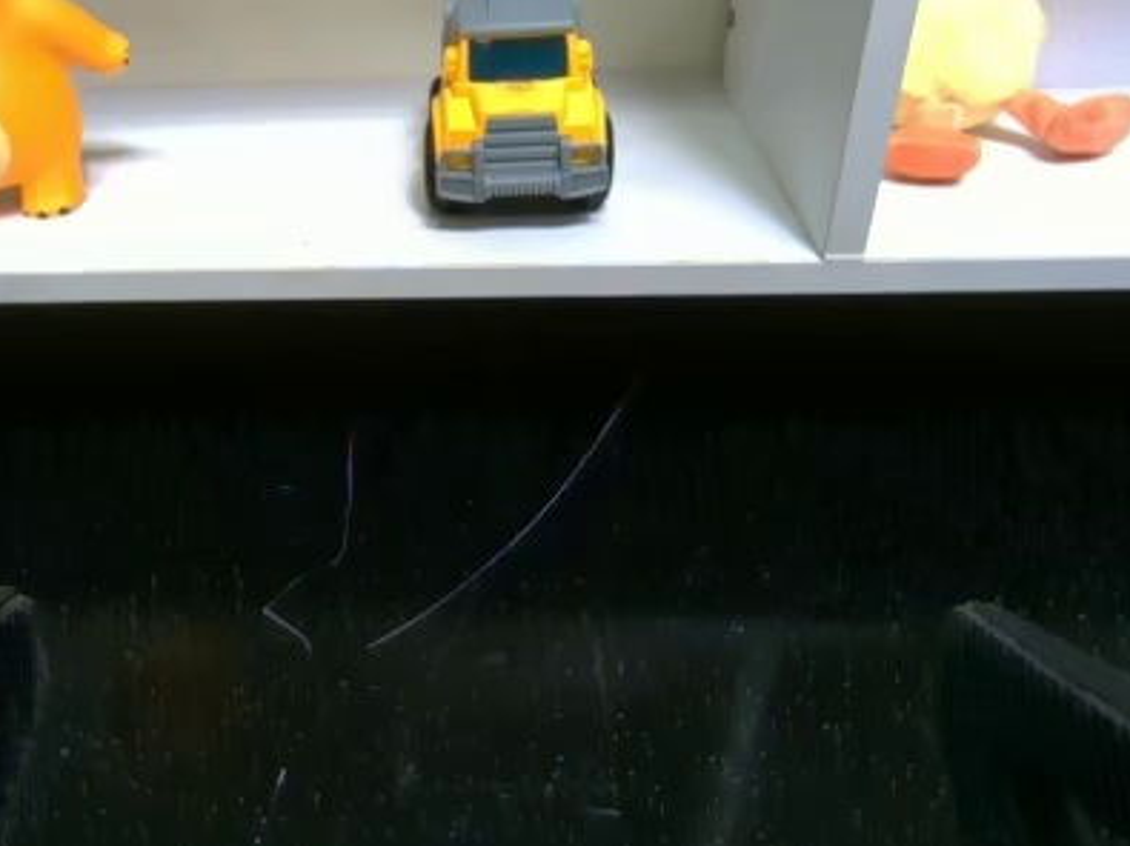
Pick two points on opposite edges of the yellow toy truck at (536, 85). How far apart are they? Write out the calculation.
Real size ~ 5.4 cm
Opposite edges: (433, 85), (599, 85)
Size in the image = 599 - 433 = 166 px
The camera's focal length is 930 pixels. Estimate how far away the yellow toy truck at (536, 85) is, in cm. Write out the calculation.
Distance from the camera = focal length * real size / size in the image = 930 * 5.4 / 166 = 30.3 cm
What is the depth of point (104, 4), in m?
0.457
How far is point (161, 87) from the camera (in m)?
0.474
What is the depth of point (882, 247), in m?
0.285
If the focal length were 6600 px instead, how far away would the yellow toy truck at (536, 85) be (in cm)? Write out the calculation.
Distance from the camera = focal length * real size / size in the image = 6600 * 5.4 / 166 = 214.7 cm
